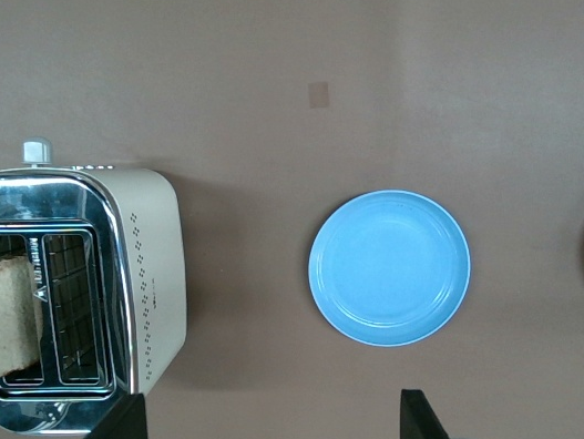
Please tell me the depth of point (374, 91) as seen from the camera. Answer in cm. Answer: 51.9 cm
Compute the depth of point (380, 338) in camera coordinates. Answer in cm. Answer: 54.1 cm
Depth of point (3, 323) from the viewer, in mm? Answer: 371 mm
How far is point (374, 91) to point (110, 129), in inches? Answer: 12.8 in
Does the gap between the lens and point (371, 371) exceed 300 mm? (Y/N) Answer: Y
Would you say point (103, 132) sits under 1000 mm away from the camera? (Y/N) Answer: Y
